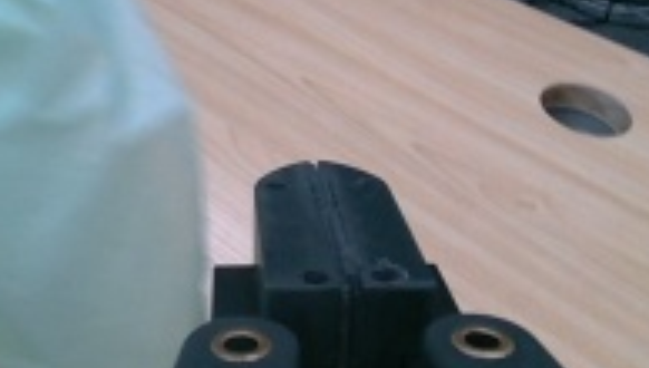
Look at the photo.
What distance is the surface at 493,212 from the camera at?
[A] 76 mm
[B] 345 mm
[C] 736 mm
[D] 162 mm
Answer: [B]
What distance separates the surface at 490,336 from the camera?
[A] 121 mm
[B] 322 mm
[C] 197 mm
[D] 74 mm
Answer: [D]
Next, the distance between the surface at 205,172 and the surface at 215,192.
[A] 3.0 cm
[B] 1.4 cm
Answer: [B]
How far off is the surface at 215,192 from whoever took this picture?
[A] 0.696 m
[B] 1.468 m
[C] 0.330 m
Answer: [C]
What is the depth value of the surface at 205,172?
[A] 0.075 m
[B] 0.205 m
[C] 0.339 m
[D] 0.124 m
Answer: [C]
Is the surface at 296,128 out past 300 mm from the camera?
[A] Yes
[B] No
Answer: [A]
